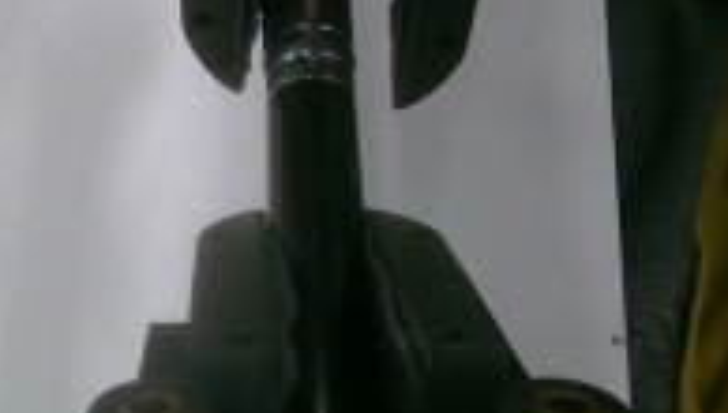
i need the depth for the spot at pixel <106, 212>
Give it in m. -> 0.170 m
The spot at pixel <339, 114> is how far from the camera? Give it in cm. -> 9.6 cm
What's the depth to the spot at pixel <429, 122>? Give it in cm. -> 19.7 cm
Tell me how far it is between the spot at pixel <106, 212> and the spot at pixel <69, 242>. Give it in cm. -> 1.0 cm
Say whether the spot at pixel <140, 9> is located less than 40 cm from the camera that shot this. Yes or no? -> yes
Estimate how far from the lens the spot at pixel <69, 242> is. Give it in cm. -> 16.6 cm
